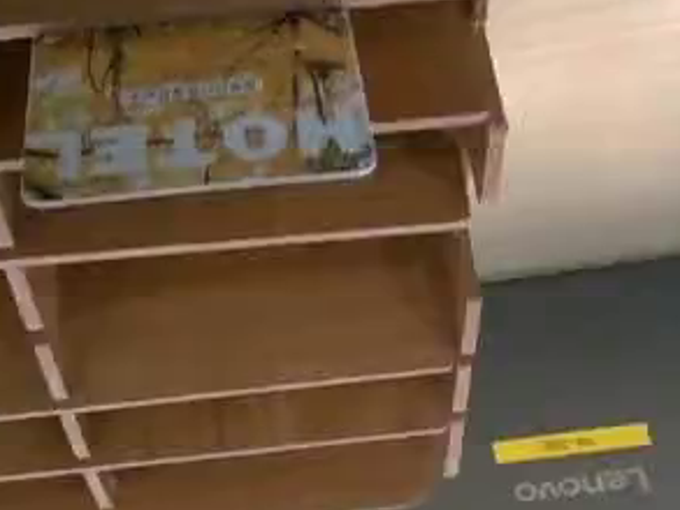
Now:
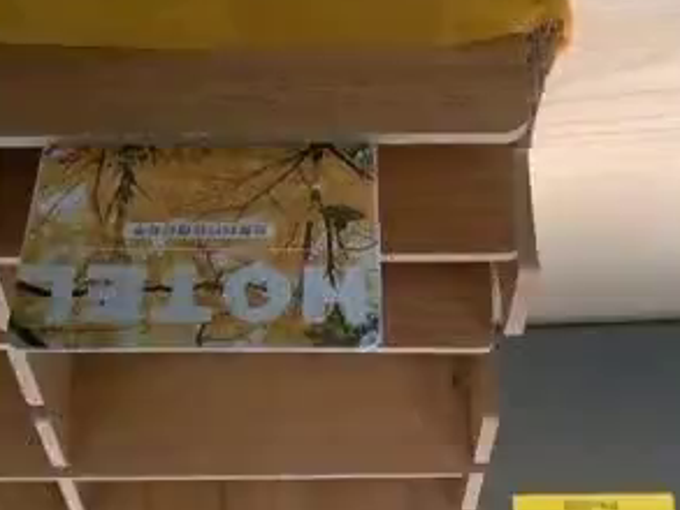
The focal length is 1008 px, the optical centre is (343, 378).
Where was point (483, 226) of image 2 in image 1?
[453, 90]
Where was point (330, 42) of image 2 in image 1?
out of view
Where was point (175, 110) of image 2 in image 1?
out of view
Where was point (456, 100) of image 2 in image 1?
out of view
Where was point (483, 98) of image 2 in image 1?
out of view
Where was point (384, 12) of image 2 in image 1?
out of view
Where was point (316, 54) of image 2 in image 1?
out of view
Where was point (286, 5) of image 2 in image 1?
out of view
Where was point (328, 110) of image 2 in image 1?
out of view
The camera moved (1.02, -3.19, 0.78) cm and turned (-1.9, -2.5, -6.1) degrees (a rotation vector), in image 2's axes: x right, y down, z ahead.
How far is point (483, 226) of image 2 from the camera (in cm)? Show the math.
In image 1: (453, 90)
Lens distortion: small
With the camera's turn undone = (453, 90) rotated by (1.9, 2.5, 6.1) degrees = (531, 68)
Disparity in y = 68 − 226 = -158 px
Pixels from centre = 68 − 378 = -310 px
Depth = (focal length × move down − pixels from centre × move ahead) / disparity = (1008 × (-3.19) − (-310) × 0.78) / (-158) = (-3215.52 − (-241.8)) / (-158) = -2973.72 / (-158) = 18.8 cm
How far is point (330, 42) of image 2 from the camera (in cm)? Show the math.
In image 1: out of view, so can't triangulate
Depth ≈ 16.8 cm
